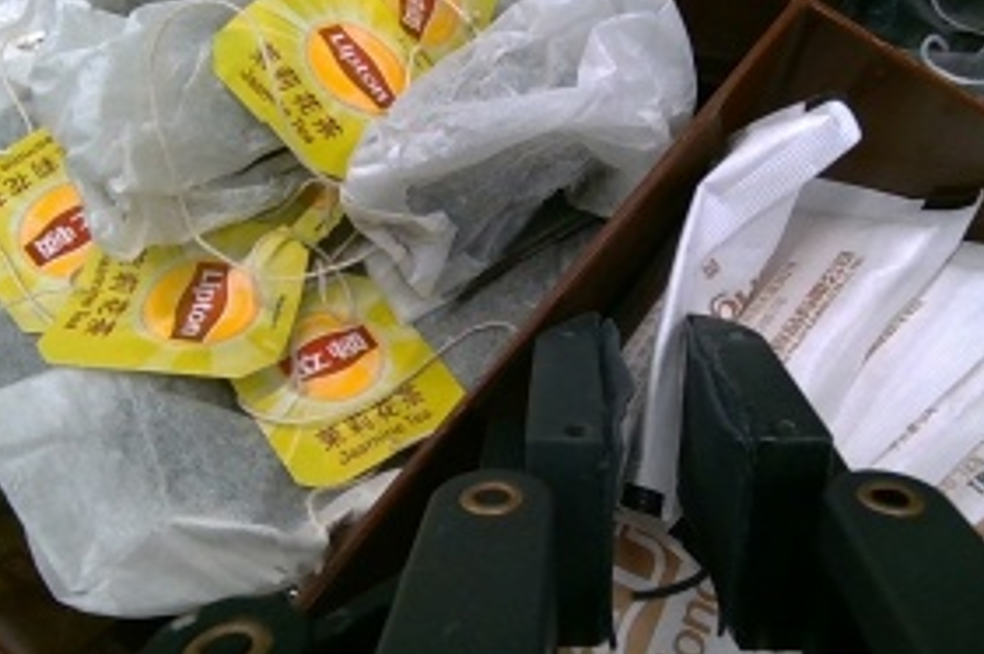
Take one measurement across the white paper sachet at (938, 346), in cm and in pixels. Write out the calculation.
Actual size ≈ 1.2 cm
Opposite edges: (903, 308), (962, 372)
Apparent size = √((962 - 903)² + (372 - 308)²) = 87 px
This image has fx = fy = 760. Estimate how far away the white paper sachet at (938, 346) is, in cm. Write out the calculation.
Depth = focal length · actual size / apparent size = 760 · 1.2 / 87 = 10.5 cm
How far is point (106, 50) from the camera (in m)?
0.094
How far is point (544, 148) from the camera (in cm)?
10.0
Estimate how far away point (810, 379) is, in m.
0.107
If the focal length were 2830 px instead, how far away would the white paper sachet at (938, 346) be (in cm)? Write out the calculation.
Depth = focal length · actual size / apparent size = 2830 · 1.2 / 87 = 39.0 cm
